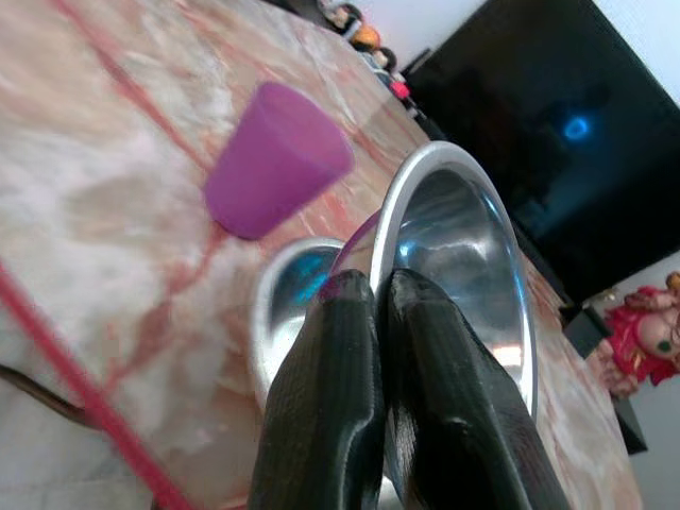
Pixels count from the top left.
Input: Length of the straight line joining the purple cup near (274, 159) and the surface at (452, 152)? (in m)
Output: 0.125 metres
Input: Between the purple cup near (274, 159) and the surface at (322, 50), which is at greater depth?
Output: the surface at (322, 50)
Input: How far would I have to move to get from the surface at (369, 129) to the surface at (97, 235) in a straight line? (in m)
Output: 0.492 metres
